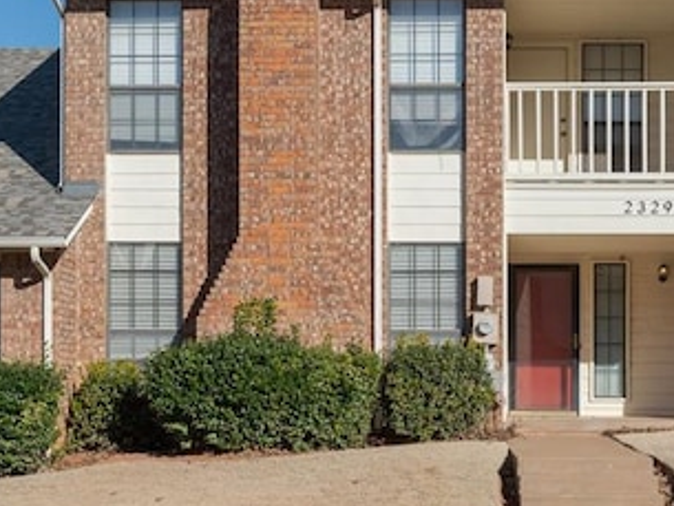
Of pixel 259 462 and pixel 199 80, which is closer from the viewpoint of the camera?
pixel 259 462

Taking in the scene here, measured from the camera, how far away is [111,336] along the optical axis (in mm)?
17294

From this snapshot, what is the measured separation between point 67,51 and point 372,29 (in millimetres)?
3771

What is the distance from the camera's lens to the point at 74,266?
55.2ft

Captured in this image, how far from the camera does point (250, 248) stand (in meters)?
16.2

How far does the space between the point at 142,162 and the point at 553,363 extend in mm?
6625

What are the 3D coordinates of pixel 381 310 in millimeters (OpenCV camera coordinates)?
(540, 698, 16697)

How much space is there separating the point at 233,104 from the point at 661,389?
24.2 ft

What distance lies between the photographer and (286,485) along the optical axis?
42.0 ft

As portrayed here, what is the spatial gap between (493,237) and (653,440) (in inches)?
132

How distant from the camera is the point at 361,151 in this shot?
16753 mm

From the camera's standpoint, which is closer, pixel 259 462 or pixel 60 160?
pixel 259 462

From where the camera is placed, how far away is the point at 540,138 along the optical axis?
17394mm

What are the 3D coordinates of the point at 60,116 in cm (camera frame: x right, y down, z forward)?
(-343, -171, 1730)

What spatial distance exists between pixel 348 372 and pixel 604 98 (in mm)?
6304

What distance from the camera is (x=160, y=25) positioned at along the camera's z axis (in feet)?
56.3

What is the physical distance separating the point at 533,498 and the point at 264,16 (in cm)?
701

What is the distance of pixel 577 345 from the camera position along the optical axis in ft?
64.1

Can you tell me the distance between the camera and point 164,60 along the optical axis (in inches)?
675

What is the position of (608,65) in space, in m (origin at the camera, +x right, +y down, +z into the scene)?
(3.85, -2.66, 19.13)

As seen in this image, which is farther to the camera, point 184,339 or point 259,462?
point 184,339
